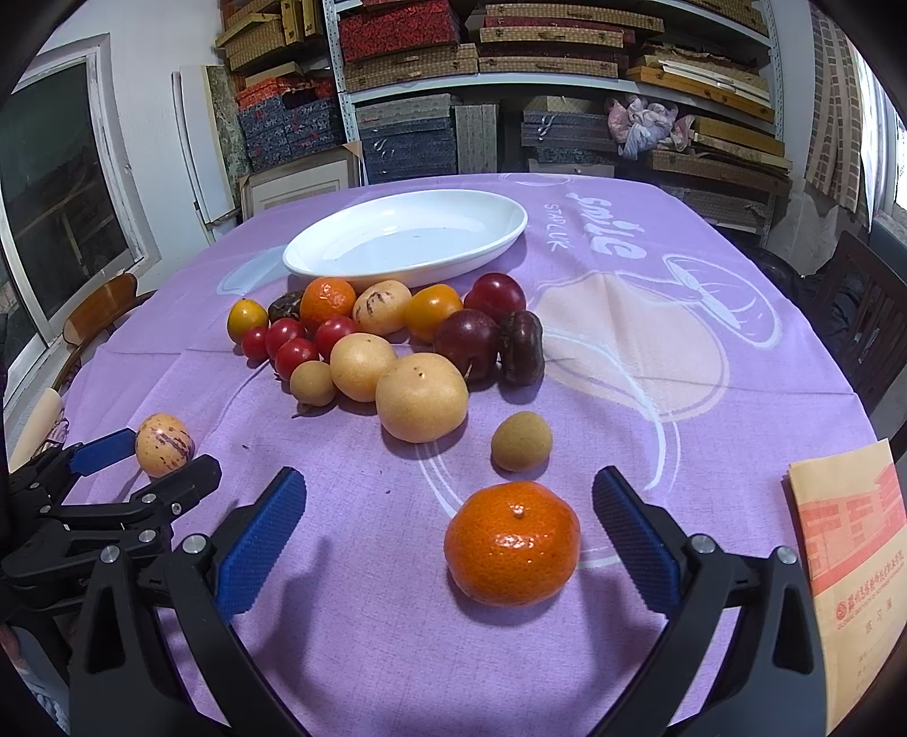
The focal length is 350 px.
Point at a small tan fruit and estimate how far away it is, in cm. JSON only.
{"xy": [522, 441], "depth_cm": 14.8}
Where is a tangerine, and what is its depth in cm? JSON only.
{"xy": [512, 543], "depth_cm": 9.5}
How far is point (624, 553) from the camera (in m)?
0.081
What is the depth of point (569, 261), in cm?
30.0
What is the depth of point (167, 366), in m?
0.269
